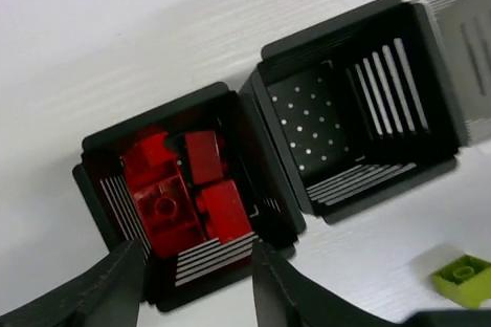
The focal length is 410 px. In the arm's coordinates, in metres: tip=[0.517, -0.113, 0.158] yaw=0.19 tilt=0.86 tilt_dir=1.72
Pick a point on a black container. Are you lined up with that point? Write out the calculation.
Black container: pixel (353, 92)
Spot straight below the gripper: (195, 227)
Error right in the picture: about 0.105 m
Error up in the picture: about 0.086 m
Picture right, in the arm's axes = (cos(yaw), sin(yaw)) = (cos(0.19), sin(0.19)) = (0.982, 0.189)
Picture up, in the arm's axes = (-sin(yaw), cos(yaw)) = (-0.189, 0.982)
Move = error right * picture right + error up * picture up = 0.105 * (0.982, 0.189) + 0.086 * (-0.189, 0.982) = (0.087, 0.104) m
Goal = tip + move = (0.517, -0.113) + (0.087, 0.104) = (0.604, -0.009) m
Length of the move = sqrt(0.087^2 + 0.104^2) = 0.136 m
Lined up (within 0.02 m)? 0.136 >= 0.02, so no
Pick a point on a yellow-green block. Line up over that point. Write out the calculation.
Yellow-green block: pixel (469, 281)
Spot straight below the gripper: (195, 227)
Error right in the picture: about 0.184 m
Error up in the picture: about -0.040 m
Picture right, in the arm's axes = (cos(yaw), sin(yaw)) = (cos(0.19), sin(0.19)) = (0.982, 0.189)
Picture up, in the arm's axes = (-sin(yaw), cos(yaw)) = (-0.189, 0.982)
Move = error right * picture right + error up * picture up = 0.184 * (0.982, 0.189) + (-0.040) * (-0.189, 0.982) = (0.188, -0.005) m
Goal = tip + move = (0.517, -0.113) + (0.188, -0.005) = (0.705, -0.118) m
Length of the move = sqrt(0.188^2 + (-0.005)^2) = 0.188 m
Lined up already (within 0.02 m)? 0.188 >= 0.02, so no
